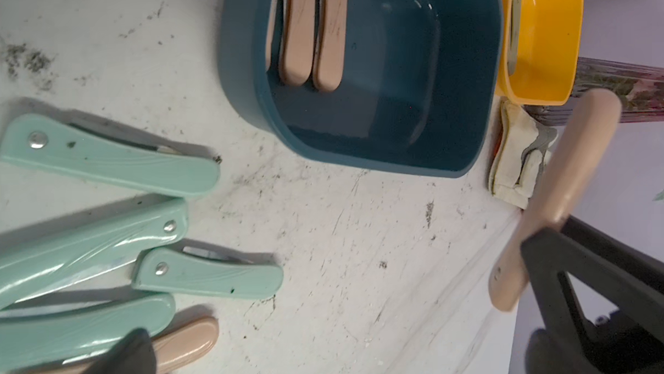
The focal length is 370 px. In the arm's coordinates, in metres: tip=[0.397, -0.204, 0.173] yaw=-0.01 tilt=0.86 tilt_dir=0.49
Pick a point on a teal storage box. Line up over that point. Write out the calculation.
Teal storage box: at (402, 119)
Going straight down, the gripper lands at: (151, 224)
Gap right in the image ≈ 0.221 m
Gap up in the image ≈ 0.043 m
Image right, in the arm's axes = (cos(yaw), sin(yaw)) = (cos(-0.01), sin(-0.01)) = (1.000, -0.010)
Image up, in the arm's axes = (-sin(yaw), cos(yaw)) = (0.010, 1.000)
Move = gap right × image right + gap up × image up = 0.221 × (1.000, -0.010) + 0.043 × (0.010, 1.000) = (0.221, 0.041) m
New position = tip + move = (0.397, -0.204) + (0.221, 0.041) = (0.618, -0.163) m
Length of the move = √(0.221² + 0.041²) = 0.225 m
Lined up to begin with (within 0.02 m)? 0.225 ≥ 0.02, so no
